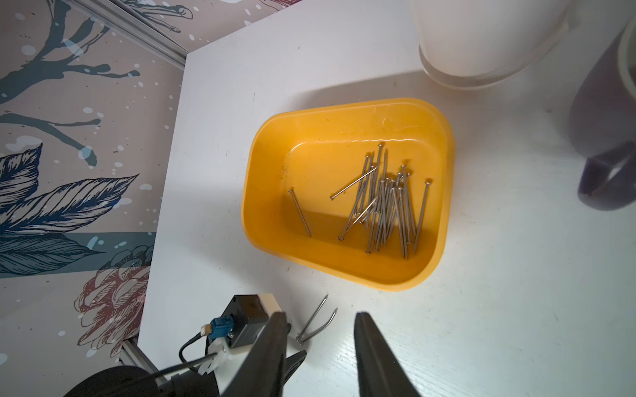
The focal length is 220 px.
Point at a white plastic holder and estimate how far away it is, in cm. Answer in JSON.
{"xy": [482, 34], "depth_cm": 15.5}
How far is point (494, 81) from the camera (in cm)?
20.8
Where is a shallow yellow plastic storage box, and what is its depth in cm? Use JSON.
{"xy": [344, 107], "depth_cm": 23.5}
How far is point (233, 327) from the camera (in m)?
0.190
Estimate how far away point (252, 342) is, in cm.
19.7
